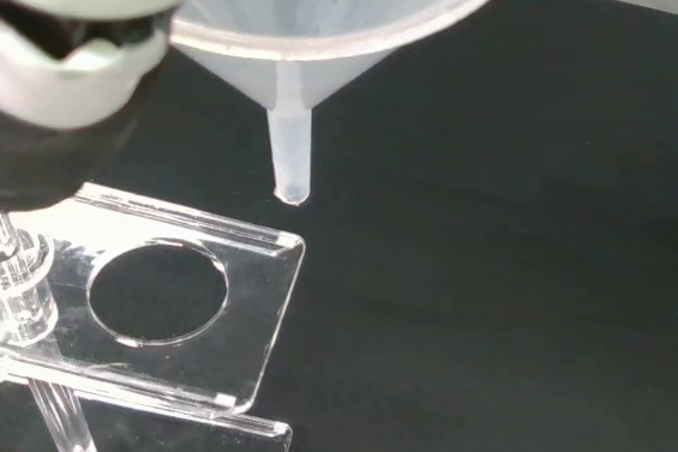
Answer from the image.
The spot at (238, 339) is 179 mm above the tabletop.
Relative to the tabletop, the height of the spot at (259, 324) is 180 mm.
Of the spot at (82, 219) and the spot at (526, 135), the spot at (82, 219) is higher.
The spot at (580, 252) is 0 mm above the tabletop.
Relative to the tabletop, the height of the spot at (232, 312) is 180 mm.
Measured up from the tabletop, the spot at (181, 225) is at 181 mm.
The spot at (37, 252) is 183 mm above the tabletop.
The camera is 386 mm above the tabletop.
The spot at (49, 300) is 180 mm above the tabletop.
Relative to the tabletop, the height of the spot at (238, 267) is 180 mm.
